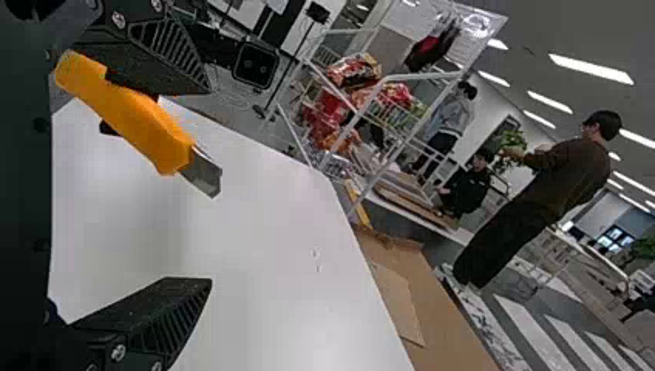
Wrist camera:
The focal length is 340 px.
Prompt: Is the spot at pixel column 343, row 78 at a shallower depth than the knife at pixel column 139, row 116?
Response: No

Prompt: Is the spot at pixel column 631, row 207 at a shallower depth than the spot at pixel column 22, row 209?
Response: No

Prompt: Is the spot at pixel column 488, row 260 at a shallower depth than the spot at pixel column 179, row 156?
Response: No

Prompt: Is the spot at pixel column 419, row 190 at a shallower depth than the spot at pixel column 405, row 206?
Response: No

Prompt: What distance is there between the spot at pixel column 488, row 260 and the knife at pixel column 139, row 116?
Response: About 3.08 m

